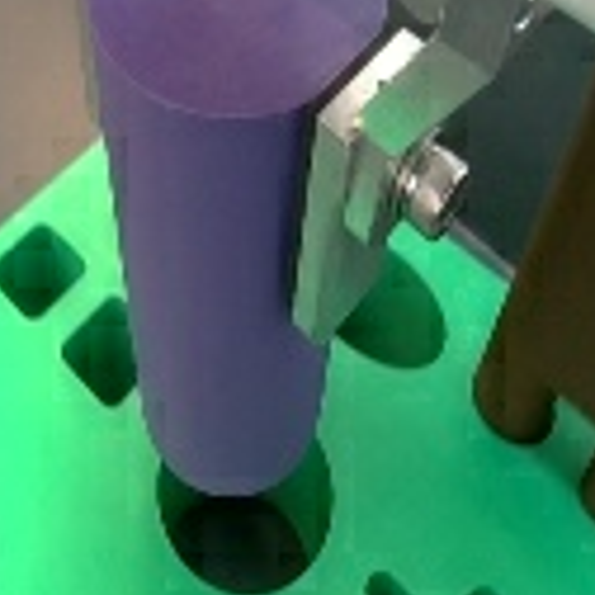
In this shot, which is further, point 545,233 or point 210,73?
point 545,233

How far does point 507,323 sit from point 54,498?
0.14m

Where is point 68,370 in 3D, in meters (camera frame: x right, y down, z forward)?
(-0.075, 0.018, 0.232)

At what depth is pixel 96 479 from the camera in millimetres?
215

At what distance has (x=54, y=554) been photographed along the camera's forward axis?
0.20m

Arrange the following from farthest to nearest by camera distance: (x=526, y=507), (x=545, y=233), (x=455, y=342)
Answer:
1. (x=455, y=342)
2. (x=526, y=507)
3. (x=545, y=233)

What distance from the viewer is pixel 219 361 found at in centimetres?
15.0

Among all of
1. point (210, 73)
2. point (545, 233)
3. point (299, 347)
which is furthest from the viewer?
point (545, 233)

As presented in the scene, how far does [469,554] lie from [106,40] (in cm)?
15.7

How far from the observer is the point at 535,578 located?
218mm

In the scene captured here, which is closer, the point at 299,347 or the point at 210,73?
the point at 210,73

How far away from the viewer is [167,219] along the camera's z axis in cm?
12.6

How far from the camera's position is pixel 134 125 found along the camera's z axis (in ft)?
0.38

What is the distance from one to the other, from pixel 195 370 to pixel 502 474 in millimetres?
120

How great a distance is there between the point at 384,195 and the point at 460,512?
0.13m

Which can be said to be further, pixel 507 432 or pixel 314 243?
pixel 507 432

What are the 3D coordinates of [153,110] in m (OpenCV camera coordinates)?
(-0.022, -0.022, 0.112)

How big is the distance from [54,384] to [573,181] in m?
0.15

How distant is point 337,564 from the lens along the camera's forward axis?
212 millimetres

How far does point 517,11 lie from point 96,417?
165 millimetres

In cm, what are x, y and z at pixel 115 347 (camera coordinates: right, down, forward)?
(-6.6, 1.4, 26.3)

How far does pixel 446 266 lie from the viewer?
10.78 inches

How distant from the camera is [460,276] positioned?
0.27 m
